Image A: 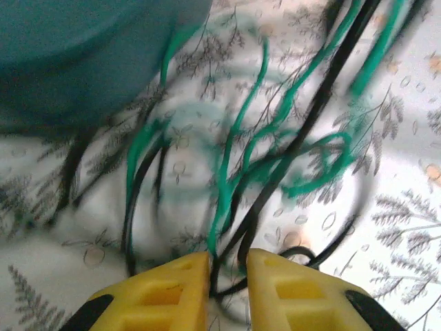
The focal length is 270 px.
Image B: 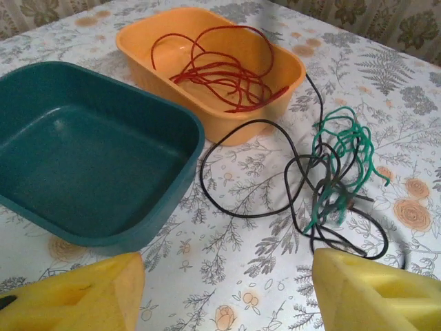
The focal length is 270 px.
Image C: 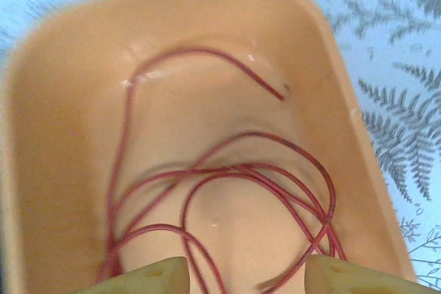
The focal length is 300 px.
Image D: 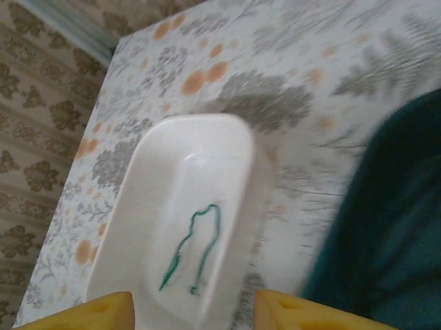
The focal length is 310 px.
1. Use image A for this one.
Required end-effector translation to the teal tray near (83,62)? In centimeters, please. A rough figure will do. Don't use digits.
Left four centimetres, up seven centimetres, forward one centimetre
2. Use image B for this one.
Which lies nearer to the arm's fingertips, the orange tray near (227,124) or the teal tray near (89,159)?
The orange tray
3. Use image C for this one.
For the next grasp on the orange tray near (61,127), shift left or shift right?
Left
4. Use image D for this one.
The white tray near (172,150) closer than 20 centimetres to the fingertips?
Nope
